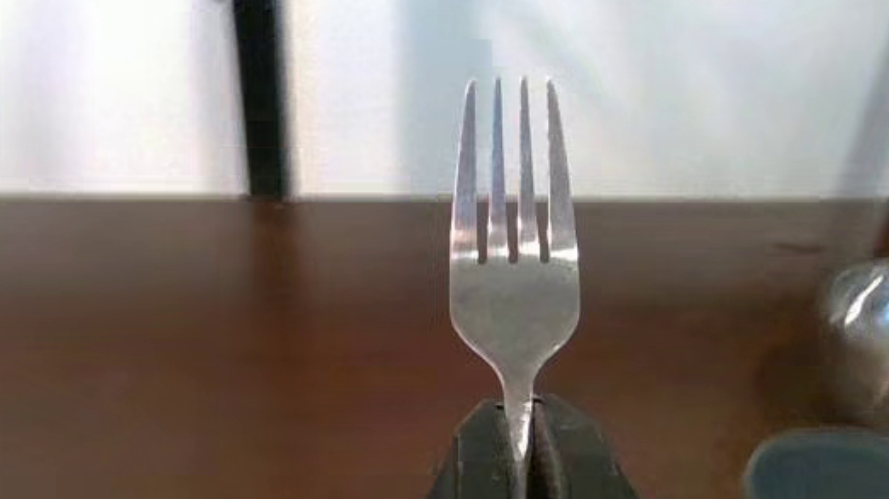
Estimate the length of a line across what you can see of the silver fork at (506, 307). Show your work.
True span ≈ 2.2 cm
Edge pixels: (450, 307), (578, 307)
Span in pixels = 578 - 450 = 128 px
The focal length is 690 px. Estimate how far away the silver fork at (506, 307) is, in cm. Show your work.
Depth = focal length · true span / span in pixels = 690 · 2.2 / 128 = 11.9 cm
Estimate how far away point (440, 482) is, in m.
0.083
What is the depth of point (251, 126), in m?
0.684
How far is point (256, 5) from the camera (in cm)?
64.0
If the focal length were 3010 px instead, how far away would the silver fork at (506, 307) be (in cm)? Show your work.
Depth = focal length · true span / span in pixels = 3010 · 2.2 / 128 = 51.7 cm
